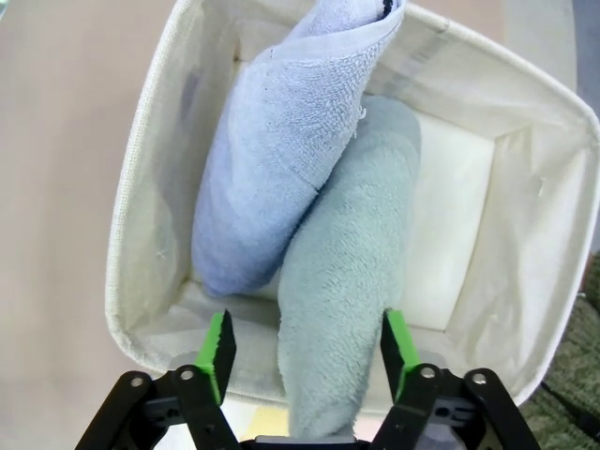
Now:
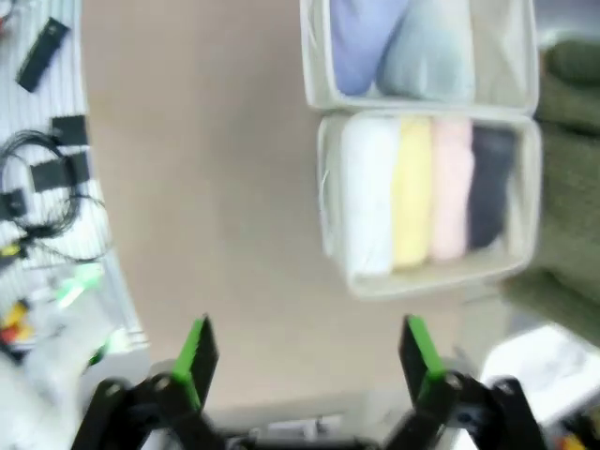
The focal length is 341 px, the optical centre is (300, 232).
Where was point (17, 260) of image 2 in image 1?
out of view
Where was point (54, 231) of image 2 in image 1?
out of view
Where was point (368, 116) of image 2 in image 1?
hidden
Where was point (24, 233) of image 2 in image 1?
out of view
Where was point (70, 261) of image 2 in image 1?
out of view
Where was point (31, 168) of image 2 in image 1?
out of view
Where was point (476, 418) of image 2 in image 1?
on the gripper
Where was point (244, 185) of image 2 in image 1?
[80, 348]
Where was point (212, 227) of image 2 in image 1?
[47, 373]
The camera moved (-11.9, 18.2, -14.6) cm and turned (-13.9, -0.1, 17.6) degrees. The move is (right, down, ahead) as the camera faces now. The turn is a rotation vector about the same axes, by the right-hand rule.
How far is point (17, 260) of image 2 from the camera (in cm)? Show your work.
Match in image 1: out of view, so can't triangulate
Depth by eye ~ 57.1 cm
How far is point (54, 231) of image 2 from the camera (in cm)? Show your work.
Match in image 1: out of view, so can't triangulate
Depth by eye ~ 58.0 cm
